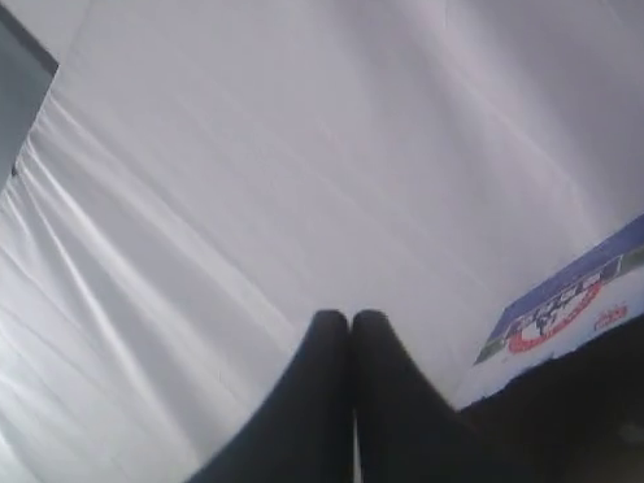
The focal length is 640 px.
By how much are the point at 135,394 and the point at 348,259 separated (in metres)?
0.33

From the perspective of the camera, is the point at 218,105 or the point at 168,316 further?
the point at 168,316

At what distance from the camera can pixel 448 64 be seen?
588mm

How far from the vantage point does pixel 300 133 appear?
26.01 inches

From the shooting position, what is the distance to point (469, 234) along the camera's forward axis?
0.61m

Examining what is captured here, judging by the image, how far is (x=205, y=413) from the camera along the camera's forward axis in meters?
0.77

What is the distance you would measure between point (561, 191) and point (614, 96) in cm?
9.2

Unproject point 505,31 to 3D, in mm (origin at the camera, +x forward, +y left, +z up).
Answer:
(557, -164, 187)

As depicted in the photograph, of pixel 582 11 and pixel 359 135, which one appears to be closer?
pixel 582 11

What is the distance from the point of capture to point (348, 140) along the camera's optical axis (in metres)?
0.64

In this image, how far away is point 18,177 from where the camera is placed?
2.724 feet

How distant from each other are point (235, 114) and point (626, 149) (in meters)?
0.39

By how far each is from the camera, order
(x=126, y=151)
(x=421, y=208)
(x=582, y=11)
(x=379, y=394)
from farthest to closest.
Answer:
(x=126, y=151), (x=421, y=208), (x=582, y=11), (x=379, y=394)

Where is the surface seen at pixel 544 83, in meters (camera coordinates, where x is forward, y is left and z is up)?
(0.554, -0.197, 0.139)

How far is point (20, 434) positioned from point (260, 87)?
1.926 ft

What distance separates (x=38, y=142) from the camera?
810 mm

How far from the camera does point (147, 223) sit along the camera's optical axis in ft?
2.49
